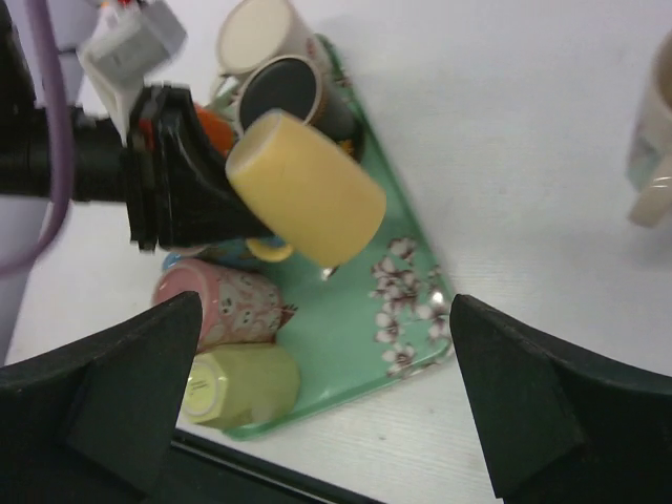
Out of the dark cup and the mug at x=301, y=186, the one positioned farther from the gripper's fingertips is the dark cup.
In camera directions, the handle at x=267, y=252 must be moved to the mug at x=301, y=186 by 1 inch right, 2 inches up and 2 inches back.
